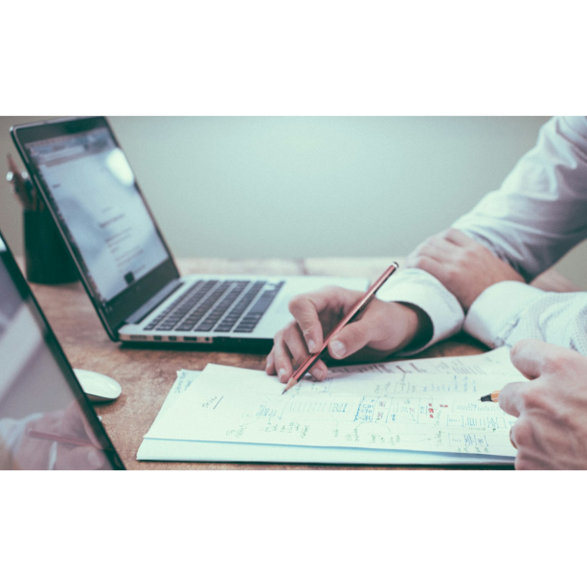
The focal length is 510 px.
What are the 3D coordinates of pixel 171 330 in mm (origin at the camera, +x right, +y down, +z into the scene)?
(-153, 47, 651)

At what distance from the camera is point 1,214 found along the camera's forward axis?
2.09 m

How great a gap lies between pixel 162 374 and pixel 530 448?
14.9 inches

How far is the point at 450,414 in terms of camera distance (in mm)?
456

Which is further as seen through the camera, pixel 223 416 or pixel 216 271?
pixel 216 271

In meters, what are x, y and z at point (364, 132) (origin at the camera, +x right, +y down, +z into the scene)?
(0.29, -0.66, 2.11)

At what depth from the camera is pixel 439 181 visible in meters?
2.13

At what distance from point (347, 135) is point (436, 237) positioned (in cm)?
140

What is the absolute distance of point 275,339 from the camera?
579 mm

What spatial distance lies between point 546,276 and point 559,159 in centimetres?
25

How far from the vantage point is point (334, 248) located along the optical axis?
2.21 meters

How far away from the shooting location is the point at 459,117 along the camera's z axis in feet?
6.76

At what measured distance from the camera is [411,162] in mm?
2124

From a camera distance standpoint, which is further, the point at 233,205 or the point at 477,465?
the point at 233,205

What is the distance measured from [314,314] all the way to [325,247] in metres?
1.67

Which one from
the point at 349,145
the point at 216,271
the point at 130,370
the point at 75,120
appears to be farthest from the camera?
the point at 349,145

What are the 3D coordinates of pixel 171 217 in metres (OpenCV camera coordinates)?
(-0.51, -0.32, 2.17)

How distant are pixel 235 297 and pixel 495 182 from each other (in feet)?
5.53

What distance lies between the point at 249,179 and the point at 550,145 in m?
1.43

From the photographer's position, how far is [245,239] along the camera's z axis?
7.19ft

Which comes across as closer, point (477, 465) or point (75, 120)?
point (477, 465)

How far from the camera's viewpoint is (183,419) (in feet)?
1.49

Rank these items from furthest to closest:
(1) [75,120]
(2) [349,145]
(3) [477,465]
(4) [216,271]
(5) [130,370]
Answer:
(2) [349,145], (4) [216,271], (1) [75,120], (5) [130,370], (3) [477,465]
